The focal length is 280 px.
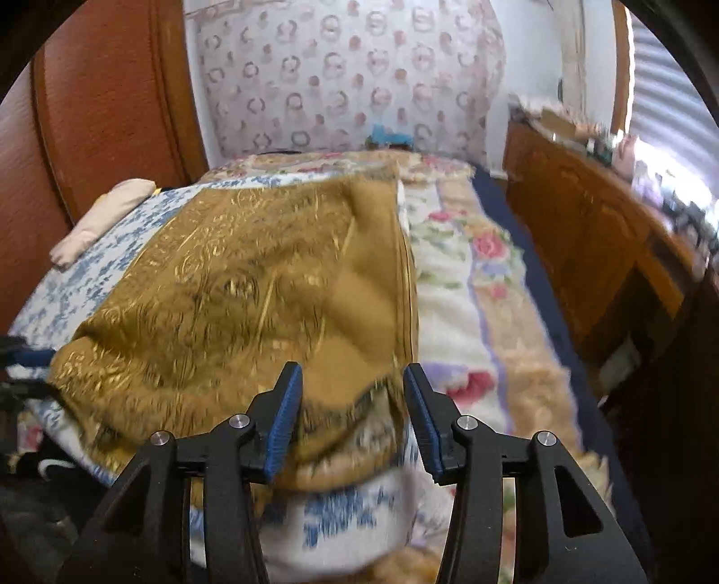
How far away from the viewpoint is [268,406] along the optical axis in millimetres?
85

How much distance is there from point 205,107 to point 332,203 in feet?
7.86

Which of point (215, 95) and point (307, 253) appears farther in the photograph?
point (215, 95)

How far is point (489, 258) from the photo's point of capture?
668mm

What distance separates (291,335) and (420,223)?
0.72 m

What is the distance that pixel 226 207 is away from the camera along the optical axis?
31.9cm

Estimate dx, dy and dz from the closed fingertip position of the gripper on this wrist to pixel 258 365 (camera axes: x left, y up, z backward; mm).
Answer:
(52, -1, -12)

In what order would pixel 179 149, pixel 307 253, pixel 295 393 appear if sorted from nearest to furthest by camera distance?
pixel 295 393 → pixel 307 253 → pixel 179 149

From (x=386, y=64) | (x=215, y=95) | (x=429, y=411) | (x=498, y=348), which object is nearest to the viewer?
(x=429, y=411)

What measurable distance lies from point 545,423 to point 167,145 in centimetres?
174.7

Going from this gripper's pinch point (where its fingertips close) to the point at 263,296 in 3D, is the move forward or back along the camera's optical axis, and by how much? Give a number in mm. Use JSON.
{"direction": "forward", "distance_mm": 36}

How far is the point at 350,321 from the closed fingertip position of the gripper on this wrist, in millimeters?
31

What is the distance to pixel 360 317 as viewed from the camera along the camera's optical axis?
5.89 inches

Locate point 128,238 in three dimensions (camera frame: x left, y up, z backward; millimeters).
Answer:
(363, 95, -330)

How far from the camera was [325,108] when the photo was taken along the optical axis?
1.69m

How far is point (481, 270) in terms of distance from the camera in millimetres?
635

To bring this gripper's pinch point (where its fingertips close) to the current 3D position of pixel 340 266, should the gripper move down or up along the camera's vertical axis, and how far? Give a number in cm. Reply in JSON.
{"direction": "up", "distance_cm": 5.7}

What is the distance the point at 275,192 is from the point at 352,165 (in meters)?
0.99

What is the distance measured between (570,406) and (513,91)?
6.901ft

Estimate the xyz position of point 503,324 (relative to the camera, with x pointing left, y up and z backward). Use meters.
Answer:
(-0.311, -0.056, -0.511)

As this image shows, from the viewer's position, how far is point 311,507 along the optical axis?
0.11 metres

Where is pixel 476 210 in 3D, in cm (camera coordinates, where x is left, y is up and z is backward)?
(-43.1, 30.4, -86.6)

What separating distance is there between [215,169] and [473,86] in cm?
178.1

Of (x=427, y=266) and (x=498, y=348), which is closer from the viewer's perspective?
(x=498, y=348)

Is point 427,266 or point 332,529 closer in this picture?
point 332,529

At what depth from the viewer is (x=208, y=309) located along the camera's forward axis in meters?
0.16

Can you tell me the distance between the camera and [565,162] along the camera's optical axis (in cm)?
95.1
